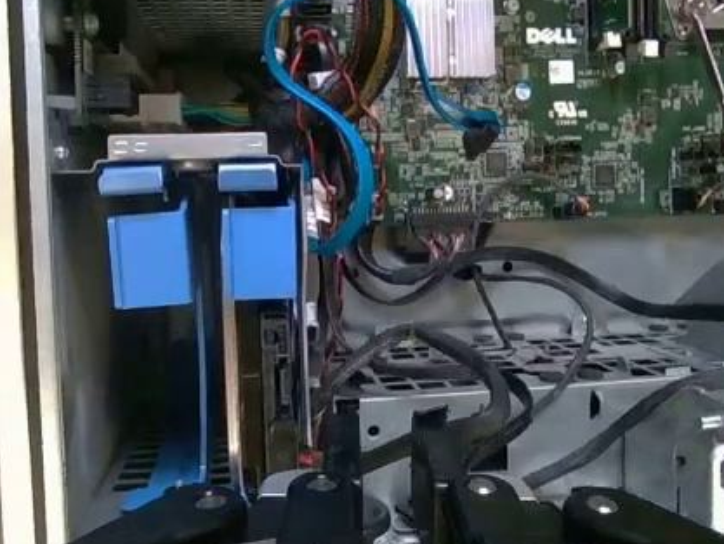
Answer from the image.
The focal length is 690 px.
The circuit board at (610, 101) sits 0.354 meters from the camera.
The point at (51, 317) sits 0.176 meters from the camera.
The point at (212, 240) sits 0.207 meters from the camera.
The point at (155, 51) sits 0.276 meters from the camera.
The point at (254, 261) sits 0.194 meters from the camera.
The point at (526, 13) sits 0.341 meters from the camera.
